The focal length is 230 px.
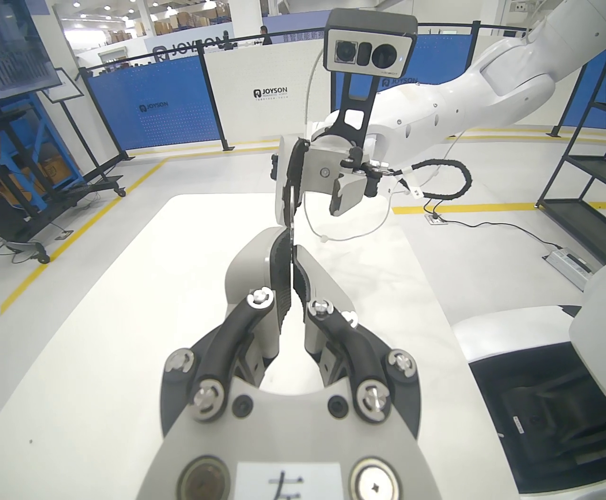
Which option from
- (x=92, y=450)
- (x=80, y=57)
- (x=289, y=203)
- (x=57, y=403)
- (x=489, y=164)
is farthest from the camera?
(x=80, y=57)

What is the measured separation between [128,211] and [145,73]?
6.155 ft

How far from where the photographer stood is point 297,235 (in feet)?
1.585

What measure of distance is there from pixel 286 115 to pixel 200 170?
1281 mm

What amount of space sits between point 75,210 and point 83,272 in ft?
3.739

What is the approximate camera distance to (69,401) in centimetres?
25.5

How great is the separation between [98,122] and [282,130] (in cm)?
244.4

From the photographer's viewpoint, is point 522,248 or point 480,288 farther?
point 522,248

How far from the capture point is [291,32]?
7.364 ft

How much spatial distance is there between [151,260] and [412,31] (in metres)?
0.506

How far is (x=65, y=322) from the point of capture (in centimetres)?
34.3

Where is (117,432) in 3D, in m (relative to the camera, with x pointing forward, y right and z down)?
(0.234, -0.199, 0.203)

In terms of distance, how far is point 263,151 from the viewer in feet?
9.738

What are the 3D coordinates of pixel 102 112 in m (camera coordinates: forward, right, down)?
(2.814, -2.556, -1.831)

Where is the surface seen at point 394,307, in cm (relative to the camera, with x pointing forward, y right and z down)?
(34.6, 15.3, 8.8)

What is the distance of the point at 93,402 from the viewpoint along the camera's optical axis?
10.05 inches

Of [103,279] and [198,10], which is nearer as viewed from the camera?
[103,279]

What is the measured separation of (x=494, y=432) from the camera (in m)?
0.222

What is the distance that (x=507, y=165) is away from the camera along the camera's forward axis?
7.084ft

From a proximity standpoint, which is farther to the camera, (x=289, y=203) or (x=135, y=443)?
(x=135, y=443)

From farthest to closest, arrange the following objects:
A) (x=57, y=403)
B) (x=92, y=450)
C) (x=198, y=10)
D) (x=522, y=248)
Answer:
(x=198, y=10) > (x=522, y=248) > (x=57, y=403) > (x=92, y=450)

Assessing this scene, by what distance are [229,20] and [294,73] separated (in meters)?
1.570

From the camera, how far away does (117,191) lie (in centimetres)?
223.8
